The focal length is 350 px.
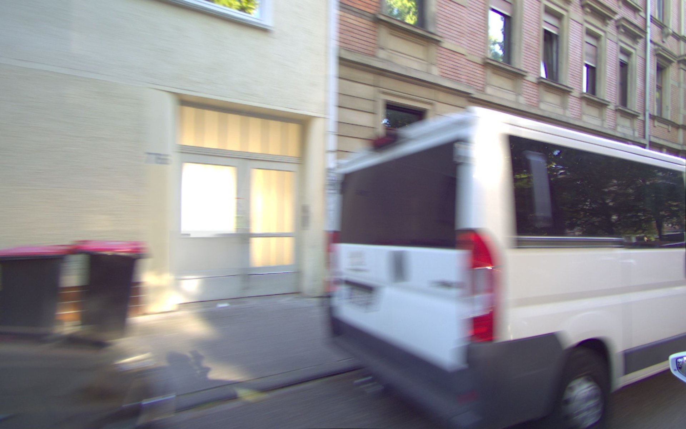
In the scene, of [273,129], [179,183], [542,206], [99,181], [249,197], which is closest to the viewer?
[542,206]

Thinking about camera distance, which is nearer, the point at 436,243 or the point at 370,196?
the point at 436,243

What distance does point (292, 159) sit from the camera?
6.41 metres

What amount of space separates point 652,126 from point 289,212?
49.2ft

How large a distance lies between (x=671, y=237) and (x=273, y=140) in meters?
6.90

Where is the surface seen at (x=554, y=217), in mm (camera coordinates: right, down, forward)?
(1319, 2, 2219)

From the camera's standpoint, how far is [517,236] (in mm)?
2062

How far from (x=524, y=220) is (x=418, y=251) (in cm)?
66

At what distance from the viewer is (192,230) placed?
5.61 m

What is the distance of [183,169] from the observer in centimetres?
555

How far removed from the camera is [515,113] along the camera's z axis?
85.1 inches

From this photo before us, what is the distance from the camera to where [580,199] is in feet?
7.84

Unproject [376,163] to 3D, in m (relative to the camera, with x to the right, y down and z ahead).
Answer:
(0.26, -0.43, 2.92)

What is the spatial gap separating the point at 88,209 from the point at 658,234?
6126 mm

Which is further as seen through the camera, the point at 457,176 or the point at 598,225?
the point at 598,225

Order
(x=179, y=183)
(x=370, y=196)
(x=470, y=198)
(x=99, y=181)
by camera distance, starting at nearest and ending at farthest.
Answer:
(x=470, y=198), (x=370, y=196), (x=99, y=181), (x=179, y=183)

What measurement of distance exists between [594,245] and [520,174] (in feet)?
2.94

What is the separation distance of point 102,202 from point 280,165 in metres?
2.73

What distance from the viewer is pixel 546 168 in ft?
7.45

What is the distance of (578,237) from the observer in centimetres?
235

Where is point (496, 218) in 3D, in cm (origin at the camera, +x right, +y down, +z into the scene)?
(84, 1, 197)

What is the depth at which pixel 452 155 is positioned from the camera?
203cm
